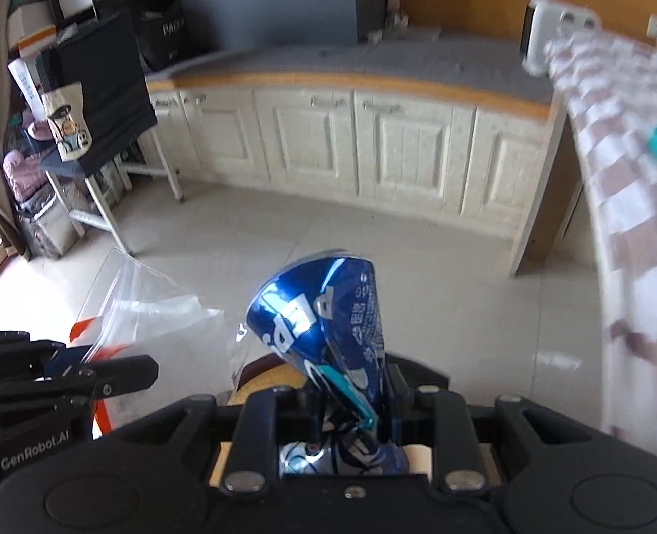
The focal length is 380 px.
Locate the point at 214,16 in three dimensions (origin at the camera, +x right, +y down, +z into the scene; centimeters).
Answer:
(-43.3, -91.3, 111.0)

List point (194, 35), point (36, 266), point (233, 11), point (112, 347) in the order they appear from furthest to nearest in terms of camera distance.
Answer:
point (36, 266), point (194, 35), point (233, 11), point (112, 347)

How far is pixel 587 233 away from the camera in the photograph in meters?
0.929

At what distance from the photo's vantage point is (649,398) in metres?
0.102

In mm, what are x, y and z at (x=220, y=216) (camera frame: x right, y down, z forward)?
(-403, -186, 1353)

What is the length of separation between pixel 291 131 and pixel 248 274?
0.476 meters

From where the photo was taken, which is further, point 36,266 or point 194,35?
point 36,266

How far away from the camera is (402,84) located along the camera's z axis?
87.3 centimetres

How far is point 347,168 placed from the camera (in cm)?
118.3

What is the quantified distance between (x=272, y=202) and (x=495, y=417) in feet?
4.388

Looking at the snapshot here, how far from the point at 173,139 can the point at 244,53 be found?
48.4 cm

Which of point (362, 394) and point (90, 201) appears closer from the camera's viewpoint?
point (362, 394)

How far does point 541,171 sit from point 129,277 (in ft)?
2.784

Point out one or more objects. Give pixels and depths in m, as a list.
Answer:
- checkered bench [653, 253]: 0.138 m
- crushed blue Pepsi can [322, 319]: 0.116 m

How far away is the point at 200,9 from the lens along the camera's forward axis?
1.101 meters

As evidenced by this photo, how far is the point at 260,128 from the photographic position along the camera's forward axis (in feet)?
3.909

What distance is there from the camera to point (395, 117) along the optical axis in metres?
0.975

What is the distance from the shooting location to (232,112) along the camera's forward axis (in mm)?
1184
